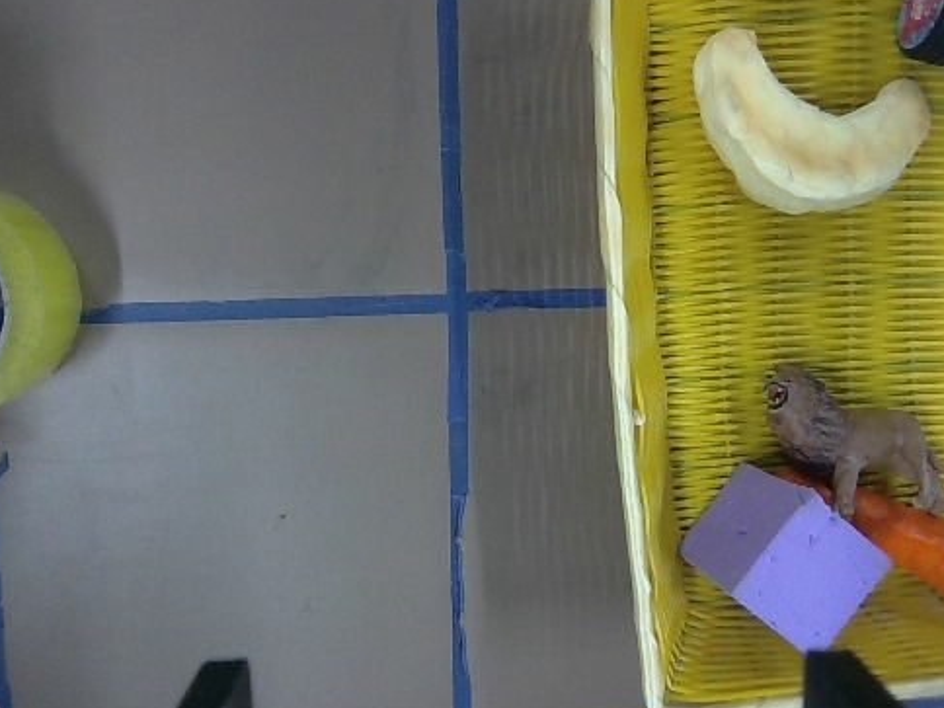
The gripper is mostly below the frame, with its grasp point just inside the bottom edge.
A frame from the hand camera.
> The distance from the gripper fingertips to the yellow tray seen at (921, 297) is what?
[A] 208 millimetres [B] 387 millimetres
[B] 387 millimetres
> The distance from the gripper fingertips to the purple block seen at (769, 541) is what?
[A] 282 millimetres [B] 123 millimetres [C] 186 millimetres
[A] 282 millimetres
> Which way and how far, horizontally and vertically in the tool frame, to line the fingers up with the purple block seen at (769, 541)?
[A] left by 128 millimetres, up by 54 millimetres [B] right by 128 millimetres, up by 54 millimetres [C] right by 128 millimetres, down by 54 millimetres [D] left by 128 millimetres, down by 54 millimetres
[C] right by 128 millimetres, down by 54 millimetres
